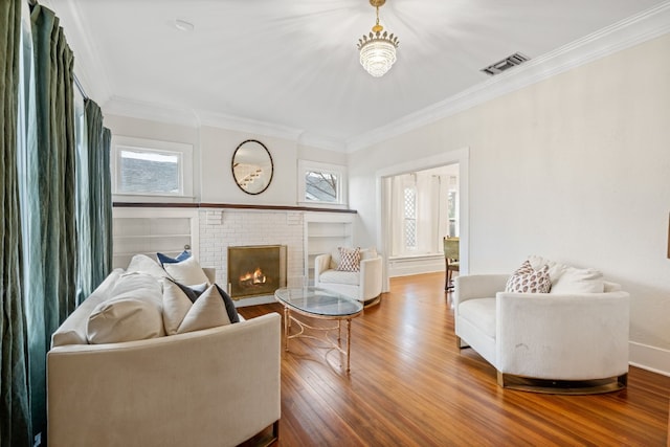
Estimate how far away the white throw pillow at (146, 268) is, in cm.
284.4
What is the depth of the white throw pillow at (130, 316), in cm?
135.4
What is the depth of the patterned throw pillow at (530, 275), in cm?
245.7
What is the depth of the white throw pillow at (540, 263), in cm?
264.1
